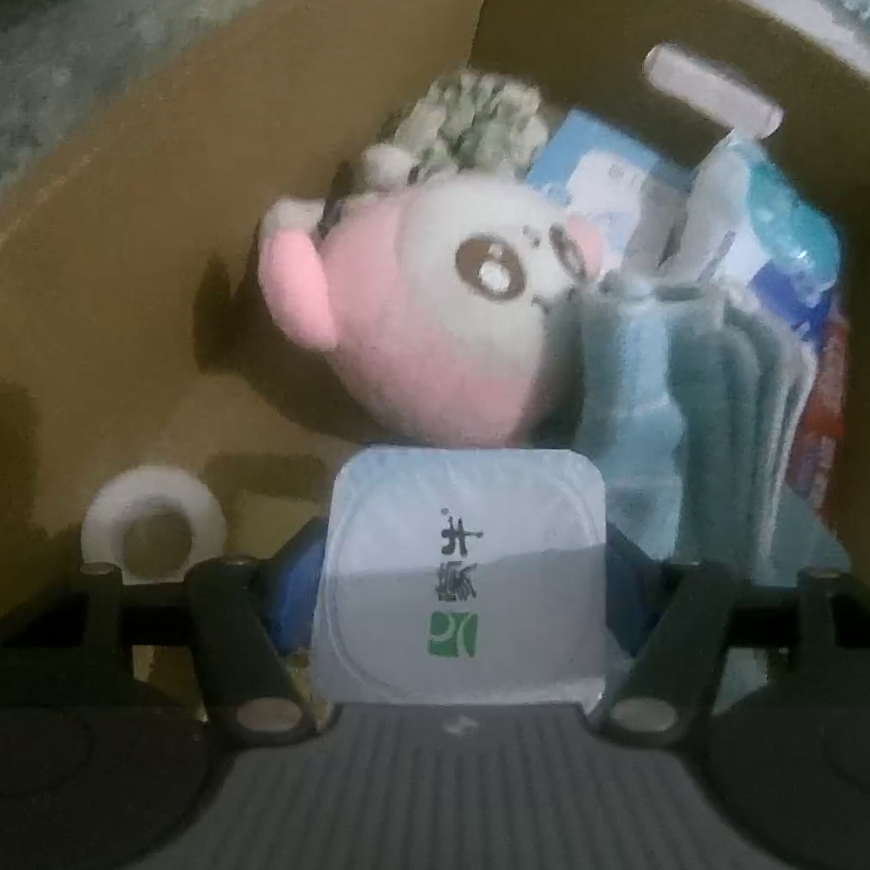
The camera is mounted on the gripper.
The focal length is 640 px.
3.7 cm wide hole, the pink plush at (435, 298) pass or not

no

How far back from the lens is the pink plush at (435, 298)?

Maybe 16.7 cm.

